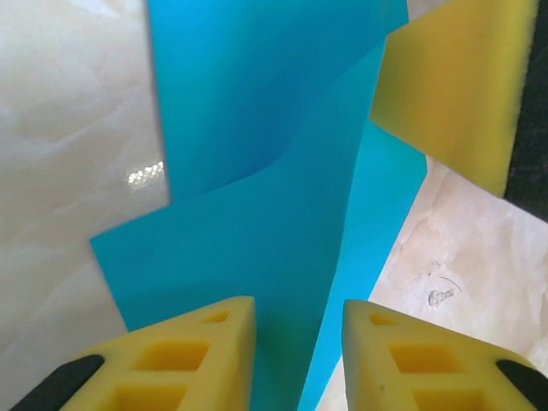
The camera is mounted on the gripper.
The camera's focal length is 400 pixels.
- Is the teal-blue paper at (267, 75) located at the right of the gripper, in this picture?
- No
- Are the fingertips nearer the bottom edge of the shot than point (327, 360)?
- No.
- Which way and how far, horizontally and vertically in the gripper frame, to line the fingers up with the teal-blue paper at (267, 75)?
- Move the gripper 10 millimeters left and 45 millimeters up.
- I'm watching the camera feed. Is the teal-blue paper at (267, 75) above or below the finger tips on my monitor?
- In the picture, the teal-blue paper at (267, 75) is above the finger tips.
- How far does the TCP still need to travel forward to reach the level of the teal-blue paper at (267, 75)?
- Estimated 51 millimeters.
